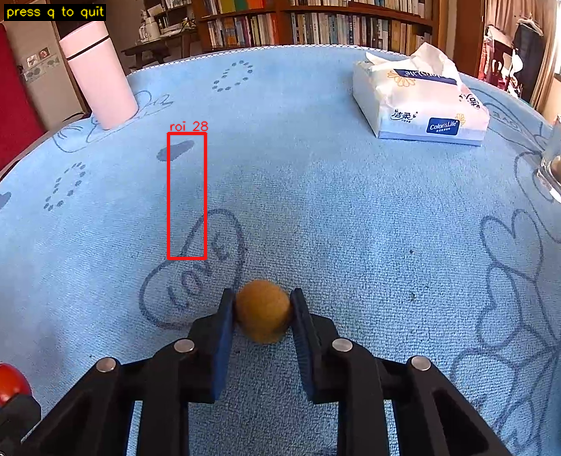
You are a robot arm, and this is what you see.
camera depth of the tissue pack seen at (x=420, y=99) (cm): 17.6
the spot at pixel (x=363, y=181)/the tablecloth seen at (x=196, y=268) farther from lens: spot at pixel (x=363, y=181)
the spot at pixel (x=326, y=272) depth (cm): 13.5
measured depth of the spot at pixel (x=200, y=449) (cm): 8.1
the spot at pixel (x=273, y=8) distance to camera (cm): 105.2
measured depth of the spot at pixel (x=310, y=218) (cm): 15.7
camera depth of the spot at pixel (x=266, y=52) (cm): 31.3
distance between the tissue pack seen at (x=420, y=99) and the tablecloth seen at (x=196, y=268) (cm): 21.4
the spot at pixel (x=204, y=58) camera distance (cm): 33.6
